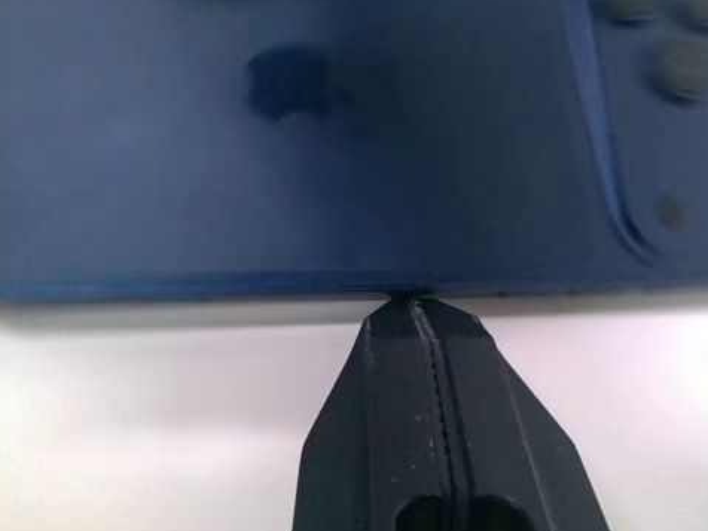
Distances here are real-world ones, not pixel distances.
distance from the point at (692, 98) to the point at (2, 488) is roughly 14.1 cm
Seen from the camera, the point at (692, 98) lies at a depth of 11.7 cm.
The camera is separated from the point at (58, 377) by 8.8 cm.
The picture puts the point at (191, 455) at a depth of 8.8 cm.
The depth gap between the point at (371, 423) and the farther point at (515, 310) is 3.7 cm.
